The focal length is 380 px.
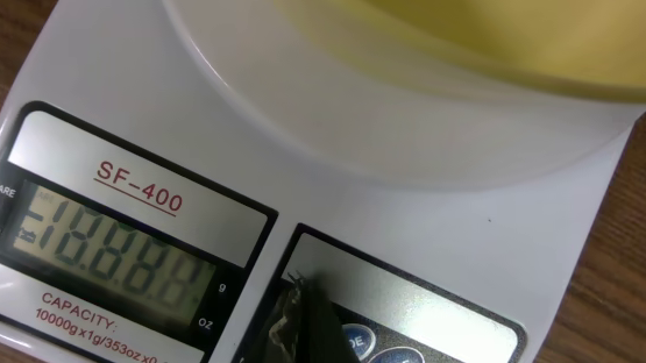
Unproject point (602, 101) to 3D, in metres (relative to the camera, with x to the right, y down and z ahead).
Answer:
(0.064, -0.018, 0.088)

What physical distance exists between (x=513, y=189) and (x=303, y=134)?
59 millimetres

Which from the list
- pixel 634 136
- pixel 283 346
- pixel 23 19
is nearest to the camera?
pixel 283 346

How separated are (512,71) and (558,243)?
0.050 metres

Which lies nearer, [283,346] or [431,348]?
[283,346]

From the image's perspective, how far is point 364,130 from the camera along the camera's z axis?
8.5 cm

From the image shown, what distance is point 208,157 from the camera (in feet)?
0.309

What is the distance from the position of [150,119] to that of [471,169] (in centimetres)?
8.0

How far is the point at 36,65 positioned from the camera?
0.299 feet

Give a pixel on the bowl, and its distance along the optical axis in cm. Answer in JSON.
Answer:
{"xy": [462, 21], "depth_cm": 8.6}

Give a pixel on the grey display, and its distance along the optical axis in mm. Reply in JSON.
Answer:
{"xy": [113, 242], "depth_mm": 95}

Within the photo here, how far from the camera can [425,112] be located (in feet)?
0.277

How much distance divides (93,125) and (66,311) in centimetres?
4.9

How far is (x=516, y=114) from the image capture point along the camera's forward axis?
0.086 metres

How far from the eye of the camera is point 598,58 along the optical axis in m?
0.086

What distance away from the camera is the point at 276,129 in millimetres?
86

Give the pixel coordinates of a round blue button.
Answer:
(355,342)

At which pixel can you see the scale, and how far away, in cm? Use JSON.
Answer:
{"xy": [427, 213], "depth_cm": 9.9}

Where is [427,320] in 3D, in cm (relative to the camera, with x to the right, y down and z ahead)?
(2.7, 3.6, 10.0)

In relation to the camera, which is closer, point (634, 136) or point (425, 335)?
point (425, 335)

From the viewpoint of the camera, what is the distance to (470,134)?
8.7 cm
